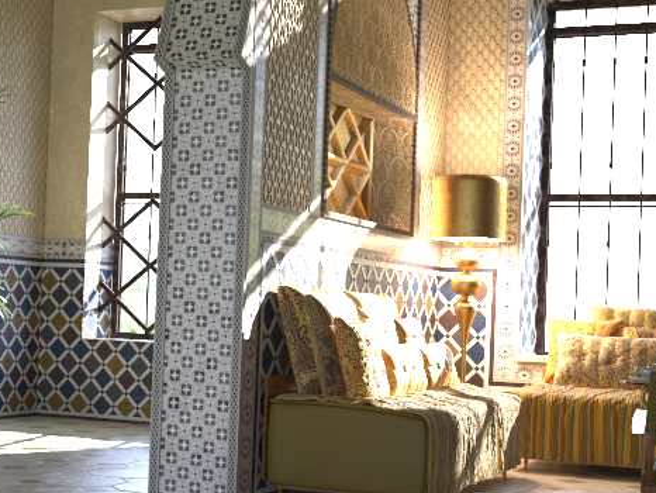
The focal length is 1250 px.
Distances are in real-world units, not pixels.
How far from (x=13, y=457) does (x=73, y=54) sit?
608 cm

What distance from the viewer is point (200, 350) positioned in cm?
884

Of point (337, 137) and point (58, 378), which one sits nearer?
point (337, 137)

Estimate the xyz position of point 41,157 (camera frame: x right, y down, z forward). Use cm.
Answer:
(-353, -110, 1525)

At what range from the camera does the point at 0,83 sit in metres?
14.5

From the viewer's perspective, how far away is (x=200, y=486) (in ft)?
28.8

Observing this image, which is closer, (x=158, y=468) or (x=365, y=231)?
(x=158, y=468)

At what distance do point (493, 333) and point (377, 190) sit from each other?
7.16 ft

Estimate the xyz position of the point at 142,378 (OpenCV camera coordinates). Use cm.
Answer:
(-220, 156, 1467)

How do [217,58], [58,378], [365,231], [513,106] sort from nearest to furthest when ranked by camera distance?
[217,58] → [365,231] → [513,106] → [58,378]

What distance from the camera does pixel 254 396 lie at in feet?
29.5

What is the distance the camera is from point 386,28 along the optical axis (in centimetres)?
1160

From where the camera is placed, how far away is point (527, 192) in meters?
13.4

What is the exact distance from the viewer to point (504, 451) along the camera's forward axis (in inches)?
413

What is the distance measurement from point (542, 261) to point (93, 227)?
5.42 metres

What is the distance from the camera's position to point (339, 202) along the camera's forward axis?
11453 millimetres

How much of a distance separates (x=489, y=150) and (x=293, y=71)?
4.24m

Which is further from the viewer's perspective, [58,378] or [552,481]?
[58,378]

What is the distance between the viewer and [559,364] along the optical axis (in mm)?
12210

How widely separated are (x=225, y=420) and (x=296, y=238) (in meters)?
1.67

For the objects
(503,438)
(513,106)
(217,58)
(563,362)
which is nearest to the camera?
(217,58)

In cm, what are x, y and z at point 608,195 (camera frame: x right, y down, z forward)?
(306, -56, 1380)

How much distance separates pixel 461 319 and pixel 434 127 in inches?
81.9
